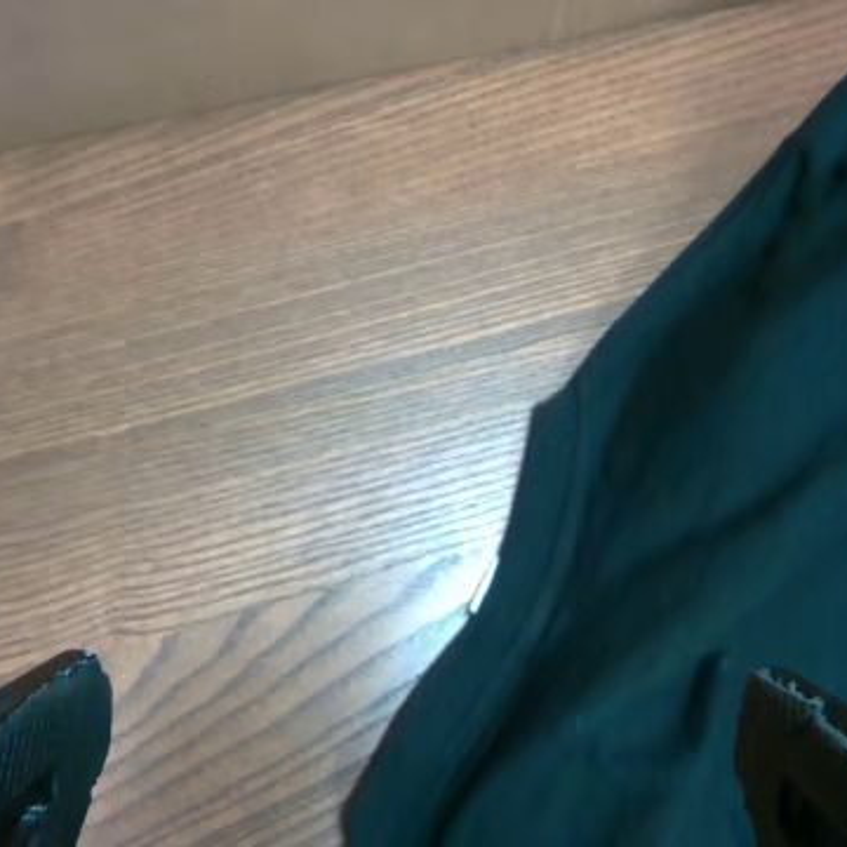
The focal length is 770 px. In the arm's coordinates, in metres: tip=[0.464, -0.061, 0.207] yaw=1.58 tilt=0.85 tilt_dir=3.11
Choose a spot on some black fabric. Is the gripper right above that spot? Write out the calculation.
Black fabric: pixel (845, 495)
Where the gripper would land: (402, 724)
Gap right in the picture: about 0.187 m
Gap up in the picture: about 0.091 m
Picture right, in the arm's axes = (cos(yaw), sin(yaw)) = (cos(1.58), sin(1.58)) = (-0.009, 1.000)
Picture up, in the arm's axes = (-sin(yaw), cos(yaw)) = (-1.000, -0.009)
Move = gap right * picture right + gap up * picture up = 0.187 * (-0.009, 1.000) + 0.091 * (-1.000, -0.009) = (-0.093, 0.186) m
Goal = tip + move = (0.464, -0.061) + (-0.093, 0.186) = (0.371, 0.125) m
Distance to move = sqrt((-0.093)^2 + 0.186^2) = 0.208 m
Lined up (within 0.02 m)? 0.208 >= 0.02, so no
